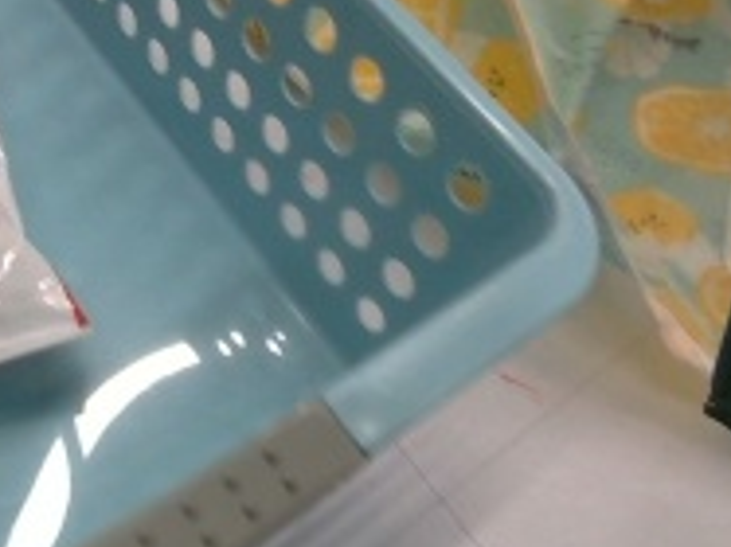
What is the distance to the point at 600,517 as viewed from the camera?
0.22m

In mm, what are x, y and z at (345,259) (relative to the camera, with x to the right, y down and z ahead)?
(-5, -3, 196)

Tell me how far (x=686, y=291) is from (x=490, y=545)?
4.21 inches

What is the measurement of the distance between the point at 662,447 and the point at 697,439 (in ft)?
0.04

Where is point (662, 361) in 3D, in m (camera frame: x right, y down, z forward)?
(0.082, 0.025, 0.250)

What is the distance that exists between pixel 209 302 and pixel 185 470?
44 millimetres

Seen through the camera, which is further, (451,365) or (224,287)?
(224,287)

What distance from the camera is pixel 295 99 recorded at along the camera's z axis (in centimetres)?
18.7

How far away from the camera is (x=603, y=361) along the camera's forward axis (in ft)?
0.80

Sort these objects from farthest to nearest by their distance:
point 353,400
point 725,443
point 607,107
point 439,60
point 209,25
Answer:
point 607,107 → point 725,443 → point 209,25 → point 439,60 → point 353,400

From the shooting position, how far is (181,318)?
8.01 inches

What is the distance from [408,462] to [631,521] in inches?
2.32

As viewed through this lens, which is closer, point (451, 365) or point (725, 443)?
point (451, 365)

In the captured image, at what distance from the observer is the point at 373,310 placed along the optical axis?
0.20 m

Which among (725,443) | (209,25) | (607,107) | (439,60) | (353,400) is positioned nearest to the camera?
(353,400)

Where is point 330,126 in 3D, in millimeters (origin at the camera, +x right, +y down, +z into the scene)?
(-8, -31, 182)

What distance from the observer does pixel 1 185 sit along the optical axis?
0.18m

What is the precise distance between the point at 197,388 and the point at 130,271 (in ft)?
0.12

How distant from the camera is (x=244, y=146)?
0.678 feet

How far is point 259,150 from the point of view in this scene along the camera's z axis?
0.663 feet

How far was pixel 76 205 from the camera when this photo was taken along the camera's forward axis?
210 millimetres

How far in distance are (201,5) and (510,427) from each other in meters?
0.13

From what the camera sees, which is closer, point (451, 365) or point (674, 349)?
point (451, 365)
